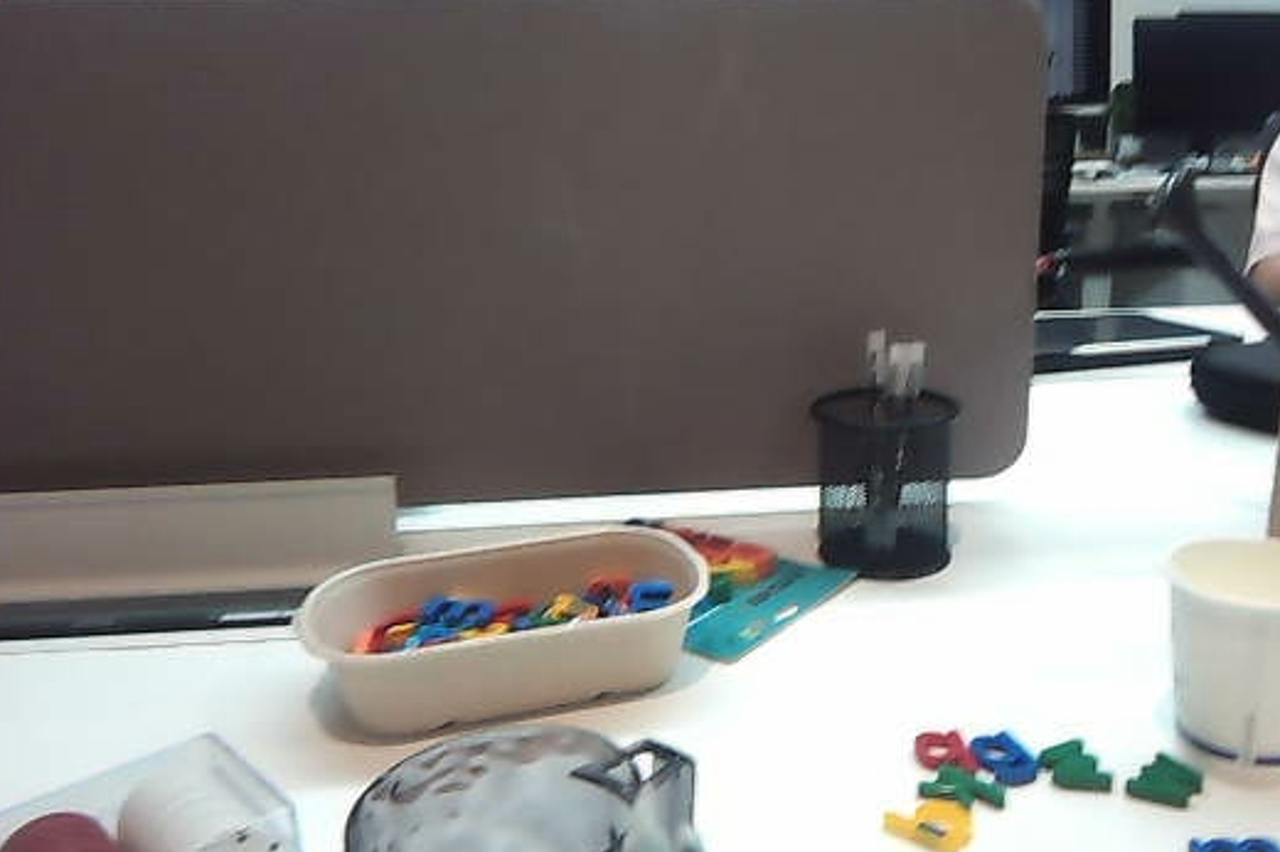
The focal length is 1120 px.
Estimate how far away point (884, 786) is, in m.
0.462
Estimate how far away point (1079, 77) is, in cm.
400.5
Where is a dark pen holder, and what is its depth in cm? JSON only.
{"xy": [882, 444], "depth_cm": 64.6}
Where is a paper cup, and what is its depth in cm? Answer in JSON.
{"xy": [1259, 609], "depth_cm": 42.8}
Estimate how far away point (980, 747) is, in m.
0.481
